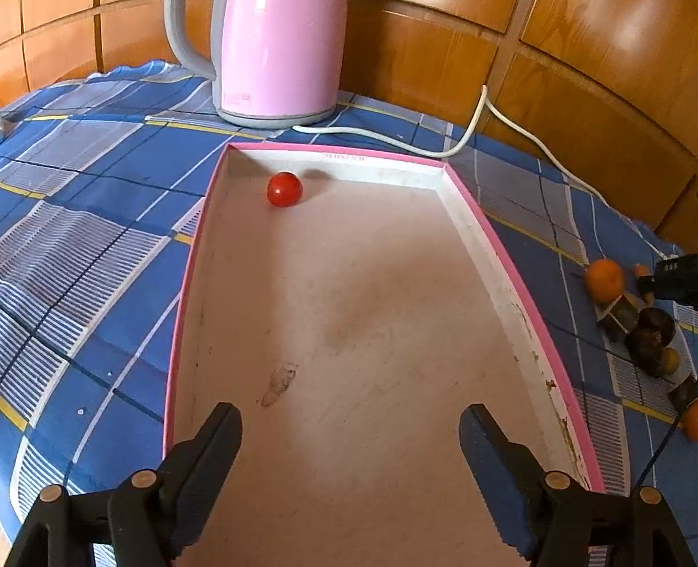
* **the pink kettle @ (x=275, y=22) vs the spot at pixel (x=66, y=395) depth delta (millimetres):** 135
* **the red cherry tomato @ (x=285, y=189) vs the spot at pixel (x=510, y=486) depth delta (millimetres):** 169
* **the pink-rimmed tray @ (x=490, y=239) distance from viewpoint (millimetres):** 229
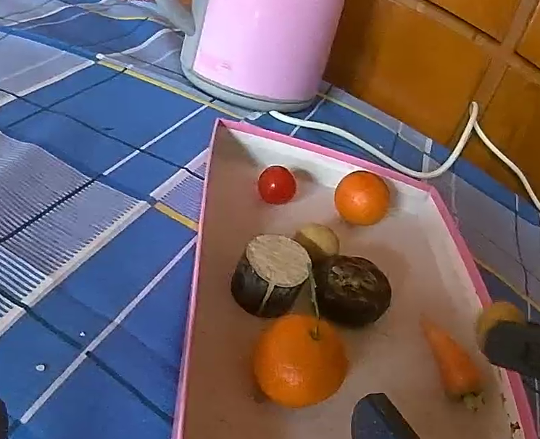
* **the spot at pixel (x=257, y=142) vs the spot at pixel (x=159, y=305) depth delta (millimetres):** 119
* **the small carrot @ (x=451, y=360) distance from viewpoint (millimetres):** 230
